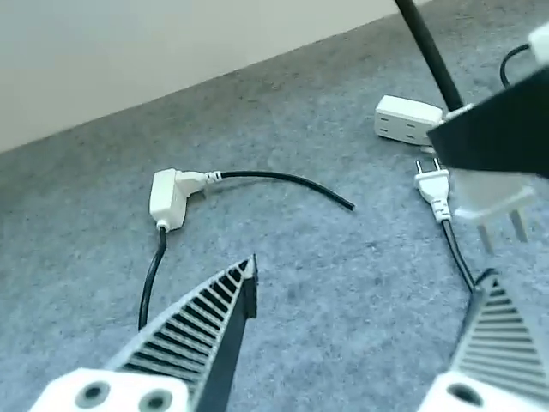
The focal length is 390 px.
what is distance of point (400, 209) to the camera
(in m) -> 0.279 m
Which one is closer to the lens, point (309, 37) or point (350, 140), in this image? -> point (350, 140)
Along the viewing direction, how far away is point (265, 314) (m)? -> 0.256 m
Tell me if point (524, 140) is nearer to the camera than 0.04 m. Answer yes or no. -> no
